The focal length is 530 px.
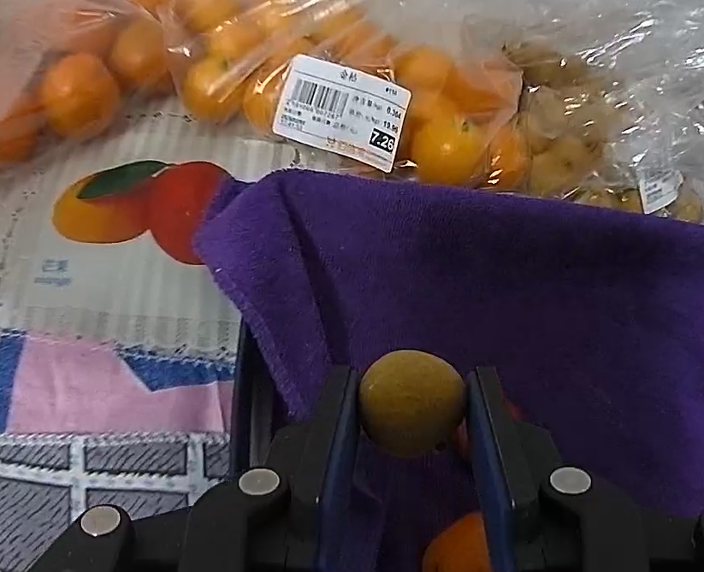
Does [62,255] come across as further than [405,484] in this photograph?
Yes

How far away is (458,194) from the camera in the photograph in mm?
186

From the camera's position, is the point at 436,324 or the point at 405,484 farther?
the point at 436,324

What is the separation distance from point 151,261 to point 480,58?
166 millimetres

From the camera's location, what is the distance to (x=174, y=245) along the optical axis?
0.197m

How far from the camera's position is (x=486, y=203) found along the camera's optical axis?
187 mm

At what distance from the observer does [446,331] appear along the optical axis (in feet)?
0.630

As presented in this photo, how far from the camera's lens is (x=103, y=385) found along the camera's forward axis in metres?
0.165

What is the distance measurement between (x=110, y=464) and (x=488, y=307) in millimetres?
148

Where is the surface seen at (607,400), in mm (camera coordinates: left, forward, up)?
(-100, 188, -47)

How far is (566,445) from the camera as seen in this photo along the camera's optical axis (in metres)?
0.177

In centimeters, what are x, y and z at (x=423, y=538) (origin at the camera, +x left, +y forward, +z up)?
(-2.1, 15.3, -8.1)

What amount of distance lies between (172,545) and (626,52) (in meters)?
0.255

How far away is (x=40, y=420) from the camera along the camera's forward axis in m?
0.154

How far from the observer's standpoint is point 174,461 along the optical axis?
15.5cm

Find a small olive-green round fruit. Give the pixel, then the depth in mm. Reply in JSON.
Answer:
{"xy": [412, 401], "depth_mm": 112}

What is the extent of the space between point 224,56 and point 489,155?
12.6 centimetres

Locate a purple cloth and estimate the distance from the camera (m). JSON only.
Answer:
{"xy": [592, 305], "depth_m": 0.207}

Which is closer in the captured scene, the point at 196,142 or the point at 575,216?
the point at 575,216
